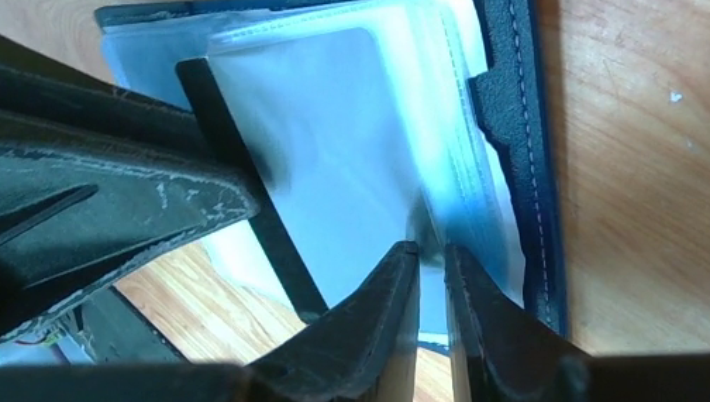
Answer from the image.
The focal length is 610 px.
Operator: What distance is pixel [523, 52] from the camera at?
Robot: 0.110 m
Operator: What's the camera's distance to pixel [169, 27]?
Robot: 0.181 m
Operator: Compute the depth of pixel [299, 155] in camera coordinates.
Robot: 0.163 m
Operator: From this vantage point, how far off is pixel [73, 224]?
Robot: 0.155 m
